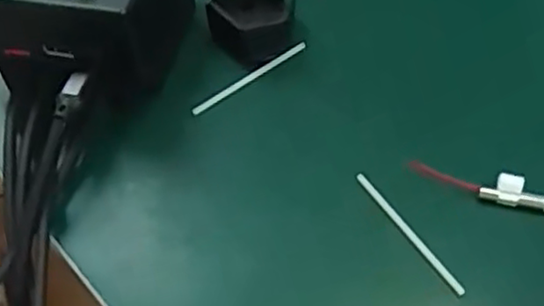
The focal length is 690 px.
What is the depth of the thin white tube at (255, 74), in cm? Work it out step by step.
Edge pixels: (192, 115), (306, 43)
Actual span ~ 5.7 cm
Span in pixels = sqrt((306 - 192)**2 + (115 - 43)**2) = 135 px
Distance = focal length * actual span / span in pixels = 690 * 5.7 / 135 = 29.1 cm
